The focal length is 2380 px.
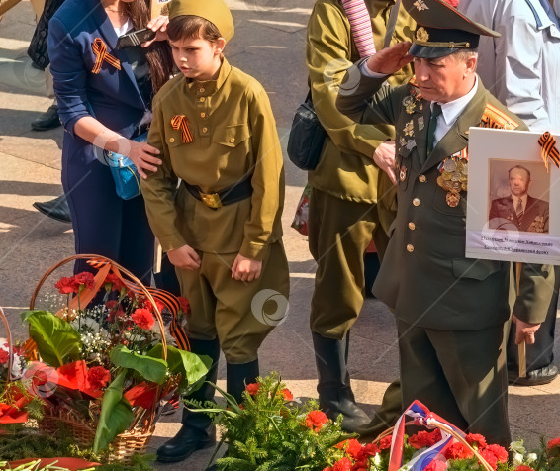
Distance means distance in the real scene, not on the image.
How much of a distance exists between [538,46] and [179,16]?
5.21ft

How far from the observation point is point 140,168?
30.9 feet

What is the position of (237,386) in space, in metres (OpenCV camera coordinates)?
(-0.17, 0.61, 9.61)

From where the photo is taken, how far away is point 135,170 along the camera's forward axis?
9.87 meters

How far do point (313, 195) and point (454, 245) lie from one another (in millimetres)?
1845

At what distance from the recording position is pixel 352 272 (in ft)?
32.5

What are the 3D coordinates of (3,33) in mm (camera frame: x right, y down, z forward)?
(-2167, -1586, 18741)

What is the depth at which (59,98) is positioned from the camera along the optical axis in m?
9.95

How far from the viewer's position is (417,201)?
26.7 feet

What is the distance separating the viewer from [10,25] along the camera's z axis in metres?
19.1

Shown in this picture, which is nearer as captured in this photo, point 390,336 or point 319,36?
point 319,36

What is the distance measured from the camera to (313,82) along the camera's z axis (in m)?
9.30

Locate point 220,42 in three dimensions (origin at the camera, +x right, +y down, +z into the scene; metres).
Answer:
(-0.22, -0.72, 8.92)

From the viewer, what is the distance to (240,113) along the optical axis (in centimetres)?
897

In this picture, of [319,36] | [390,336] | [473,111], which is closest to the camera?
[473,111]

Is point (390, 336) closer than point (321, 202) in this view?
No

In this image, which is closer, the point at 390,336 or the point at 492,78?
the point at 492,78

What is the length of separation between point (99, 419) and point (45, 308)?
1710mm

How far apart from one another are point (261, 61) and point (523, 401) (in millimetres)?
7526

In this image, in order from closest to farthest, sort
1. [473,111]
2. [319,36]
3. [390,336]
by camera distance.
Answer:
1. [473,111]
2. [319,36]
3. [390,336]

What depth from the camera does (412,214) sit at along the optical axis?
8.23 metres

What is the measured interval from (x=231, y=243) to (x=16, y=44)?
30.8ft

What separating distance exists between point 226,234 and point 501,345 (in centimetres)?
131
